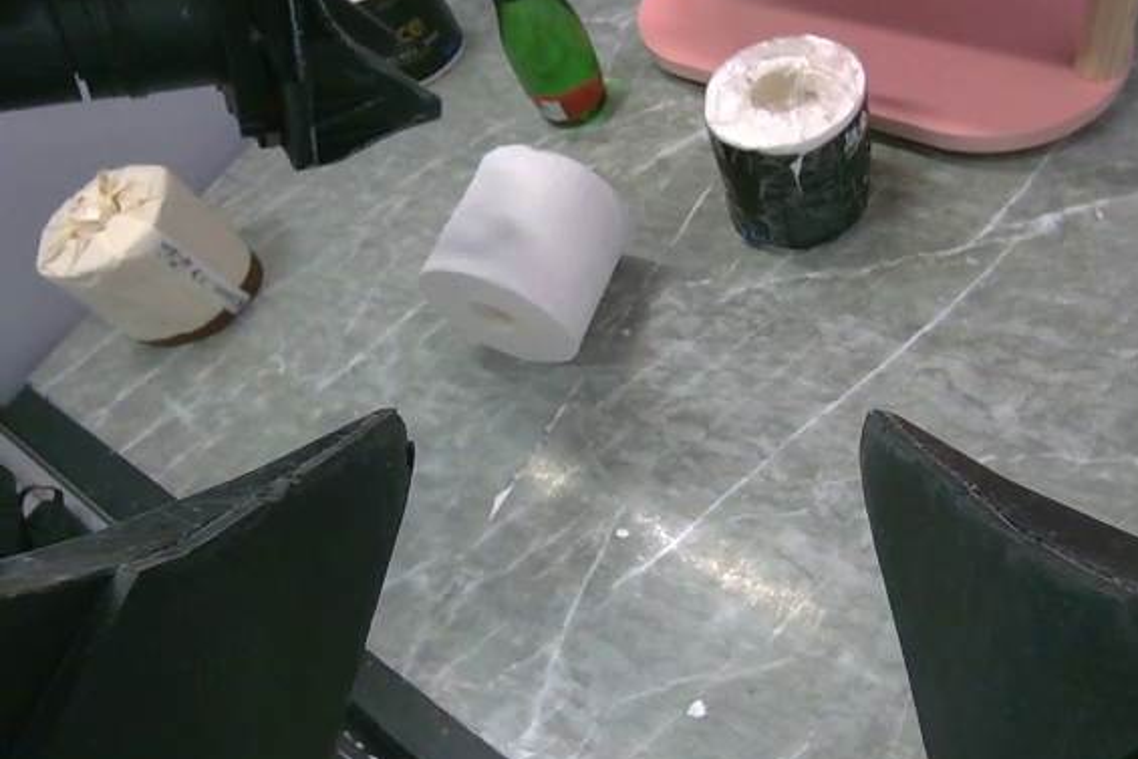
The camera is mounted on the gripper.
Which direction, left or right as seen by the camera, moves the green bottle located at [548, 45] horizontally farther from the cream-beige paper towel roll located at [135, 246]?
right
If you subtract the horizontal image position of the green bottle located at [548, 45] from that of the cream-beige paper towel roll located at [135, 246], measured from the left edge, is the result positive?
no
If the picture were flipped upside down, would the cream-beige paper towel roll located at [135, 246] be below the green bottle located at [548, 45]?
no
